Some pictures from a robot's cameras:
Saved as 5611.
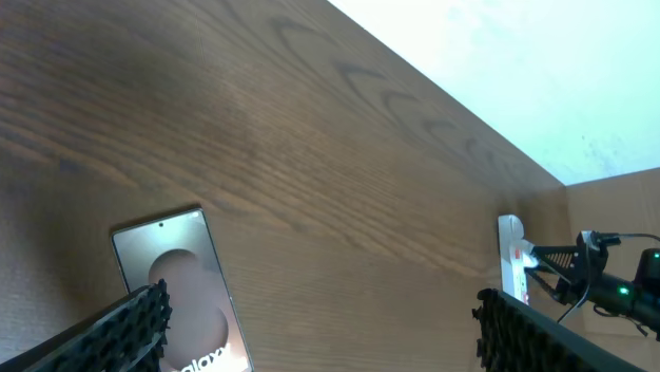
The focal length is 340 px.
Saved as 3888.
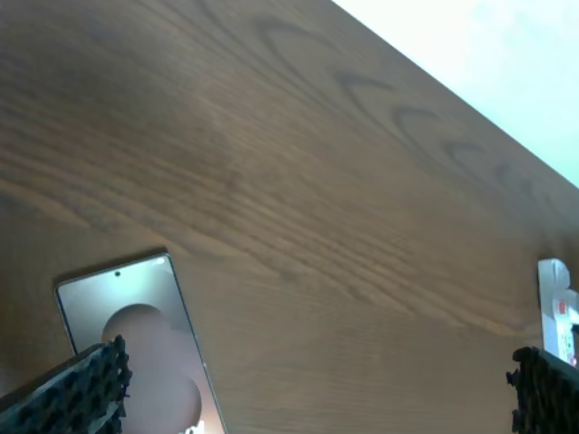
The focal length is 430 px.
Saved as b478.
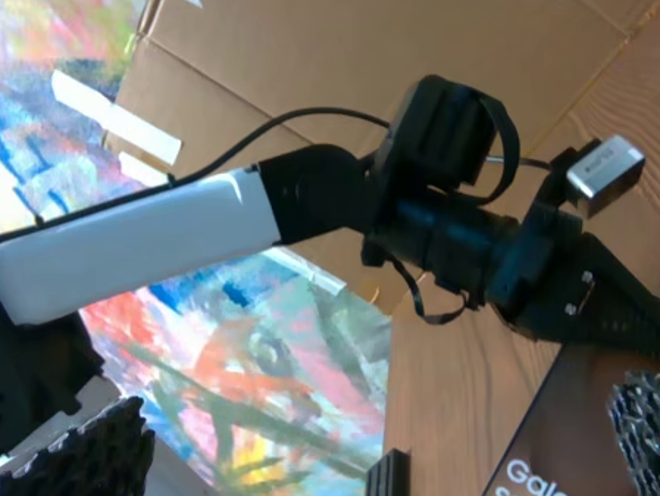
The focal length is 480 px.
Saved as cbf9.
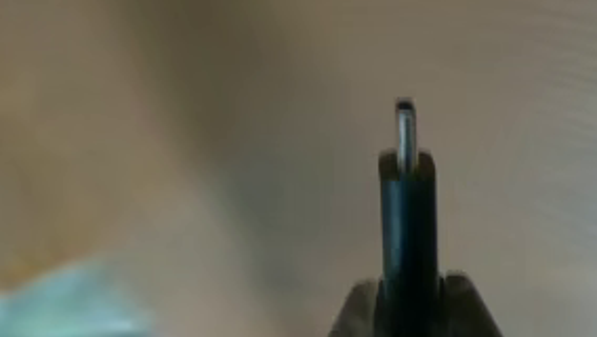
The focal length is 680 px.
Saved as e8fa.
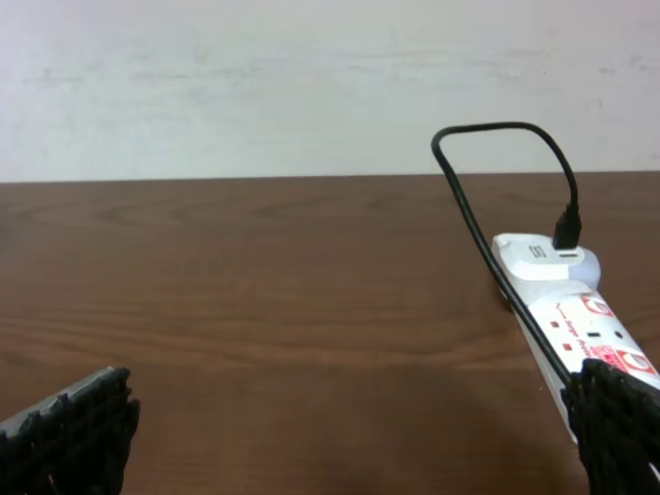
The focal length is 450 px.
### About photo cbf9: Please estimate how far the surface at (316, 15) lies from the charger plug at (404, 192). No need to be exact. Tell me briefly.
About 16 cm apart.

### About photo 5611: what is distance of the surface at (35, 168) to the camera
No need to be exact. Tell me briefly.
Approximately 26 cm.

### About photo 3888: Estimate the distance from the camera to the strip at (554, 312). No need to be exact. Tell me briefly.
Depth: 63 cm.

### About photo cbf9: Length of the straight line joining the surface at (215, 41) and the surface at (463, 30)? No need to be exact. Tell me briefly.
About 15 cm apart.

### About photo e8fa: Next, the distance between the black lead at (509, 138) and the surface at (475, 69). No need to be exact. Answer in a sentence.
That's roughly 10 cm.

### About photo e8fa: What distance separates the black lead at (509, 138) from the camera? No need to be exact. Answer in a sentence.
I'd say 58 cm.

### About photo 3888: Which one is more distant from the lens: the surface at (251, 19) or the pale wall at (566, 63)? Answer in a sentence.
The pale wall at (566, 63) is the more distant one.

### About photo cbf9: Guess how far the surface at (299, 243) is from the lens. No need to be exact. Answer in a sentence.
I'd say 33 cm.

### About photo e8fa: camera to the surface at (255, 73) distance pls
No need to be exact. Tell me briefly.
56 cm, roughly.

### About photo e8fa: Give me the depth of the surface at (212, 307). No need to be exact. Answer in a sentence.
Its depth is about 39 cm.

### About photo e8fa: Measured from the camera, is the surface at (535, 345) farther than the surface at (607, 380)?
Yep

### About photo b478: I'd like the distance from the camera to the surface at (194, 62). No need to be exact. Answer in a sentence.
The camera is 75 cm from the surface at (194, 62).

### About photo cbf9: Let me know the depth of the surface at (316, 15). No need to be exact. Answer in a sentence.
It's 23 cm away.

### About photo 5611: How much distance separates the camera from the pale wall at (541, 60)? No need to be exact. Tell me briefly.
58 cm or so.

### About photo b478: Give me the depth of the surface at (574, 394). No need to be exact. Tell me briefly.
26 cm.

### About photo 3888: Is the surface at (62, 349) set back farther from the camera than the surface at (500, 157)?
Nope

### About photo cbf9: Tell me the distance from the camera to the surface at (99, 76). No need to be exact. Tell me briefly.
About 46 cm from the camera.

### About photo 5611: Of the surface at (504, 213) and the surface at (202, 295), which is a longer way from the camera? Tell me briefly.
Farther: the surface at (504, 213)

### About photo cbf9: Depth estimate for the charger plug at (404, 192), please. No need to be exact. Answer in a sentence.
It's 9 cm away.

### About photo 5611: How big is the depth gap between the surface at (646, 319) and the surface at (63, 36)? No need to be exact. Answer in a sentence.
The surface at (646, 319) is 24 cm farther back.

